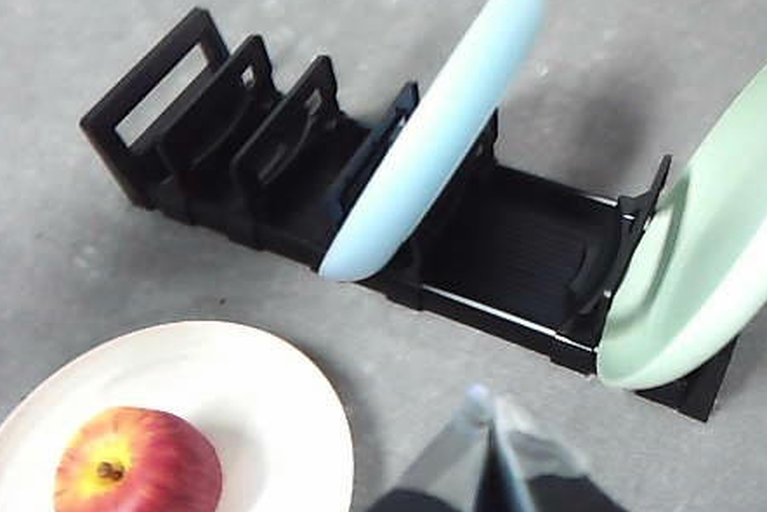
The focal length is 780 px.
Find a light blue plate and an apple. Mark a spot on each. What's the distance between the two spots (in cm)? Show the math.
Light blue plate: pixel (427, 153), depth ≈ 33.4 cm
Apple: pixel (137, 476), depth ≈ 35.3 cm
Offset in the image plane ≈ 19.4 cm
Depth offset = 35.3 − 33.4 = 1.9 cm
Total distance = √(offset in the image plane² + depth offset²) = √(19.4² + 1.9²) = 19.5 cm
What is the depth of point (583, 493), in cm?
9.5
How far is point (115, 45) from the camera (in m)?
0.629
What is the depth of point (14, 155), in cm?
56.6
